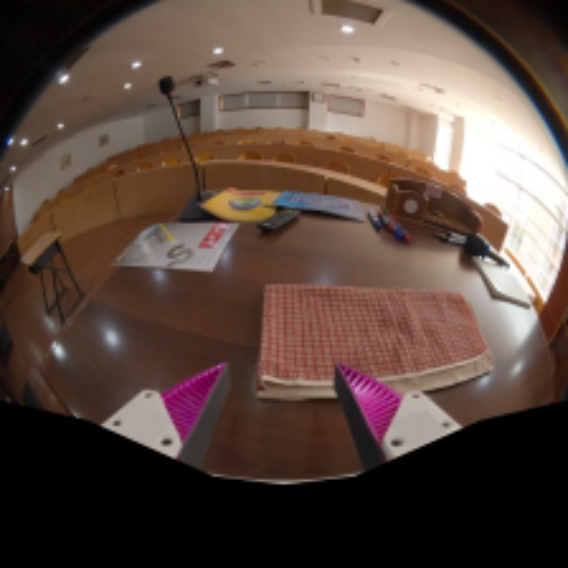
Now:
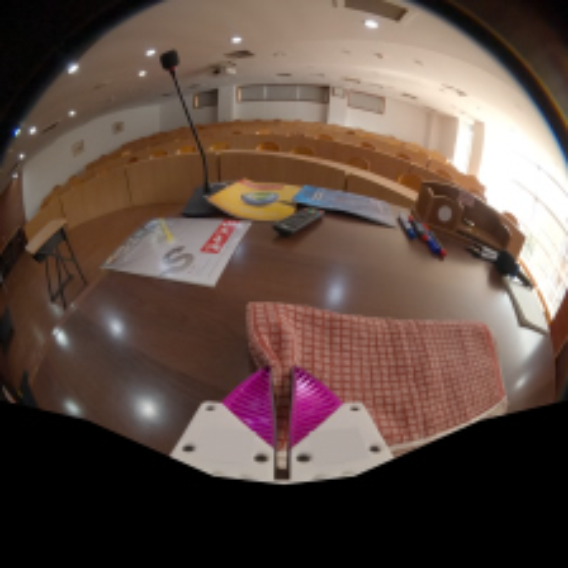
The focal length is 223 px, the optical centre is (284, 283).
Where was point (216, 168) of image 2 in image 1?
[202, 178]
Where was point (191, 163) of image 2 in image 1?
[178, 175]
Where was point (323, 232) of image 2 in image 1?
[300, 228]
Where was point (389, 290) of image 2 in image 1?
[354, 268]
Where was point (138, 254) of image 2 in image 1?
[144, 252]
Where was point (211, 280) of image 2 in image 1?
[209, 267]
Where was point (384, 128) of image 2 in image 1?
[364, 130]
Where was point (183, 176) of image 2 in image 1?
[170, 187]
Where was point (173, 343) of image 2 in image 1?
[183, 313]
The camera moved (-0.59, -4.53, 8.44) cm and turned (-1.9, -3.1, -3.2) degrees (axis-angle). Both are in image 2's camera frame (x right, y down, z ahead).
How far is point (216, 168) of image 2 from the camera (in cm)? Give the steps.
In image 1: (202, 178)
Lens distortion: too large to triangulate
Estimated depth: about 249.2 cm
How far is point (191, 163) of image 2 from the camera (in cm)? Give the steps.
In image 1: (178, 175)
Lens distortion: too large to triangulate
Estimated depth: about 251.8 cm
